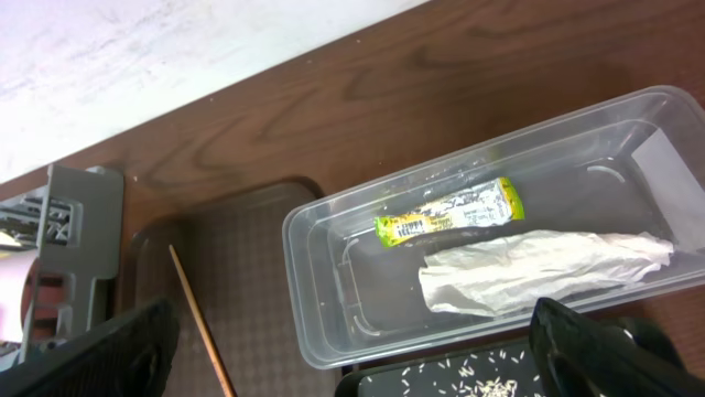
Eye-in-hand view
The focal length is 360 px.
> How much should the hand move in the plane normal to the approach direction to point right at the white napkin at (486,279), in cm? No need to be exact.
12 right; 13 down
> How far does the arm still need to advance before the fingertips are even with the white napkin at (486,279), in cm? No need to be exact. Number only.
19
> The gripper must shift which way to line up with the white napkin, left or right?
right
